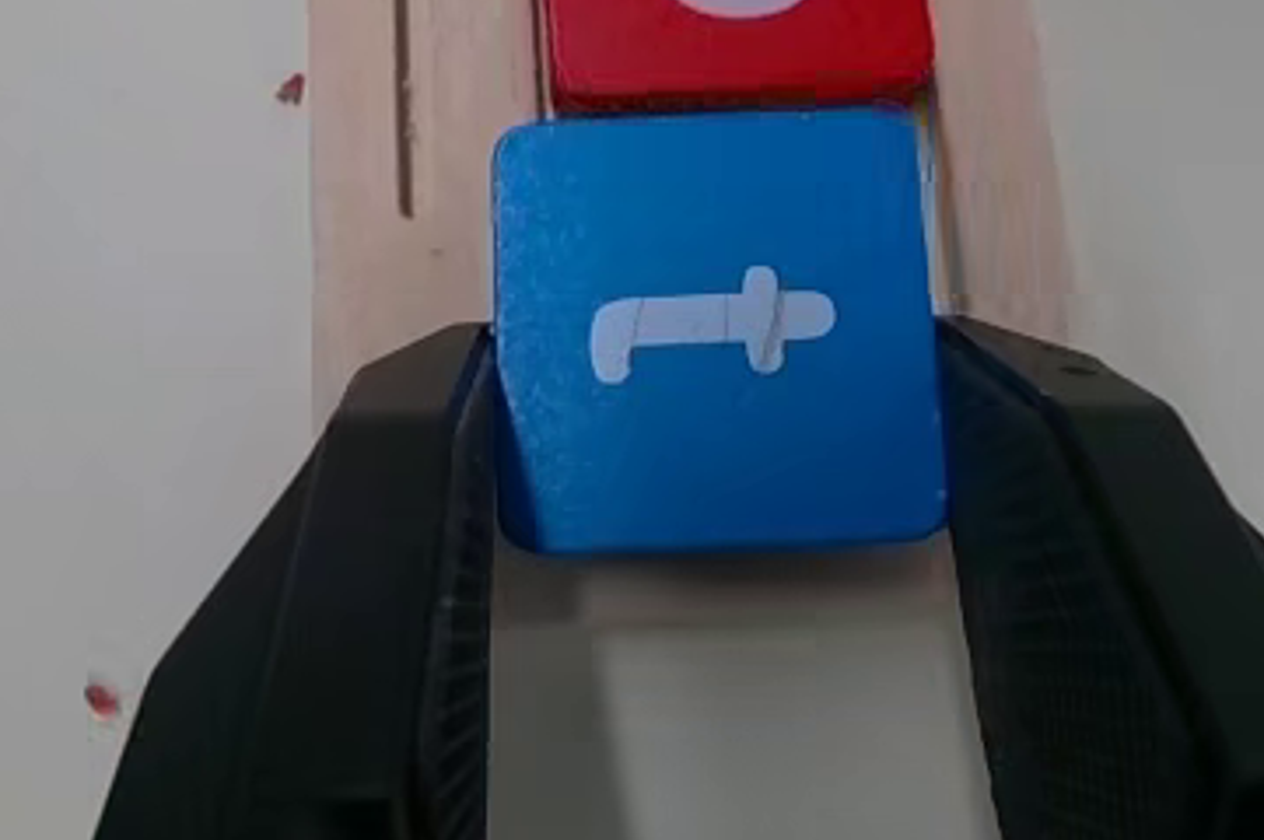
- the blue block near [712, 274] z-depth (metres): 0.098
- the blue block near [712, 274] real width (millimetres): 29
